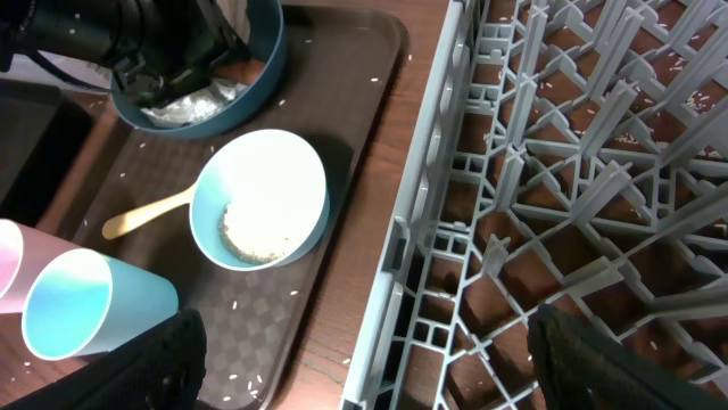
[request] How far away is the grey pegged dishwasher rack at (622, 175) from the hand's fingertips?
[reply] about 177 mm
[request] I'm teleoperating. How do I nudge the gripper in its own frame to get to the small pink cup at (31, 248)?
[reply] left by 270 mm, down by 86 mm, forward by 182 mm
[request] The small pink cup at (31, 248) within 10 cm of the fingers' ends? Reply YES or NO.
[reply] NO
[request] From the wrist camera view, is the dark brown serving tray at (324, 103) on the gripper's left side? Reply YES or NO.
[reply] YES
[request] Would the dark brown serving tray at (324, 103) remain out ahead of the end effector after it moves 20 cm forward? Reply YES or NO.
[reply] YES
